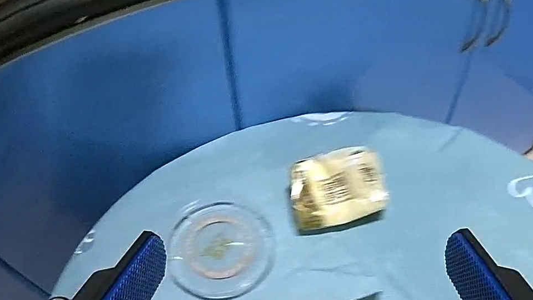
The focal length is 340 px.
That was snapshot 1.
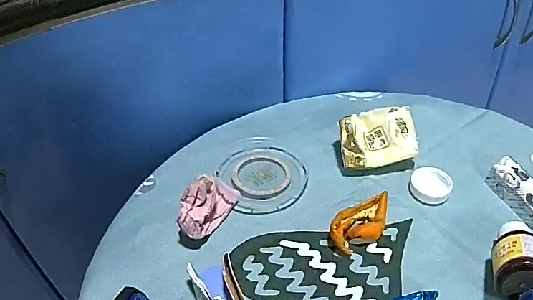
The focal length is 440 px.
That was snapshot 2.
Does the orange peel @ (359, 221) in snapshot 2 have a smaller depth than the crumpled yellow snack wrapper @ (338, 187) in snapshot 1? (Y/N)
N
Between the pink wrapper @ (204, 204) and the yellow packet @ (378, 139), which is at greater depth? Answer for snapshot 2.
the yellow packet
